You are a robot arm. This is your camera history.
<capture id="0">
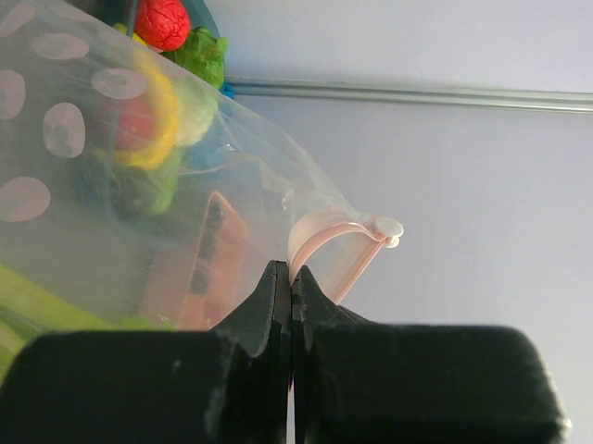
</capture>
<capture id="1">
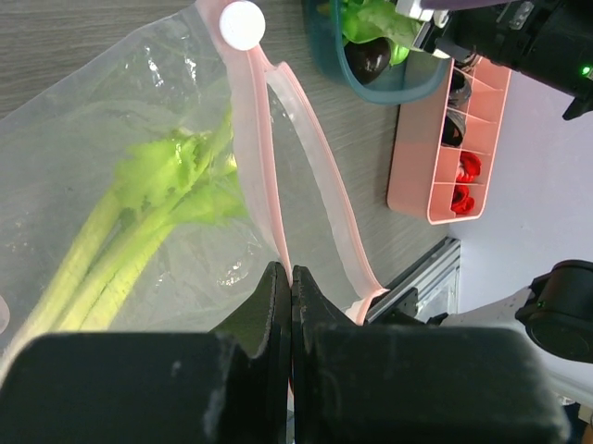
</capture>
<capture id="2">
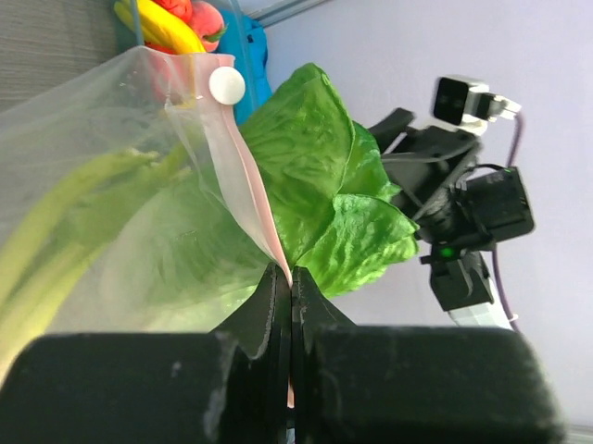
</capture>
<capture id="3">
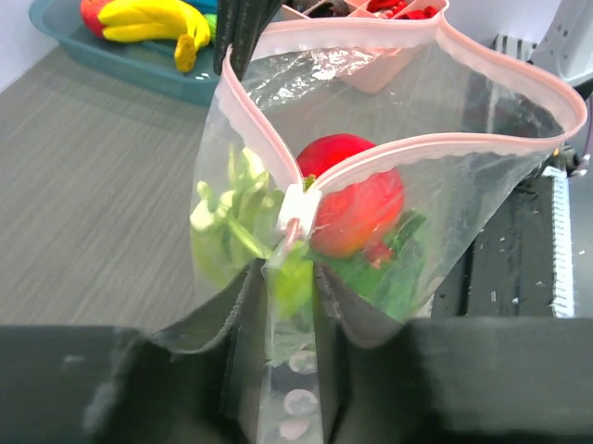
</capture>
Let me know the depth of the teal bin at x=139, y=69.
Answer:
About 21.1 inches from the camera.
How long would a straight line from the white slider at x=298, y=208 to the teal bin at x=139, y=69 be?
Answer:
20.8 inches or so.
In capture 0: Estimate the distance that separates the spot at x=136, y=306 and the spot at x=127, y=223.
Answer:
I get 3.1 inches.
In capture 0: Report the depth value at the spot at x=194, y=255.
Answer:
Looks like 14.0 inches.
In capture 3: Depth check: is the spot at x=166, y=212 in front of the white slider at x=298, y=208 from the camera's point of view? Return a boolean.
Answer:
False
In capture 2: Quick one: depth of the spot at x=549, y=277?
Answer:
I'd estimate 28.4 inches.
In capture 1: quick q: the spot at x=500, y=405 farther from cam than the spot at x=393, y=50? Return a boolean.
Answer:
False
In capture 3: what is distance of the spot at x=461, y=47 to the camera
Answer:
It's about 7.9 inches away.
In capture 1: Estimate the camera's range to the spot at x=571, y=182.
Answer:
It's about 26.3 inches away.
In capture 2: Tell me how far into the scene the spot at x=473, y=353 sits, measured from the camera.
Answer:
It's about 1.3 inches away.
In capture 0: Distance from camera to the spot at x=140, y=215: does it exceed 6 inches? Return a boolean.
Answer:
True
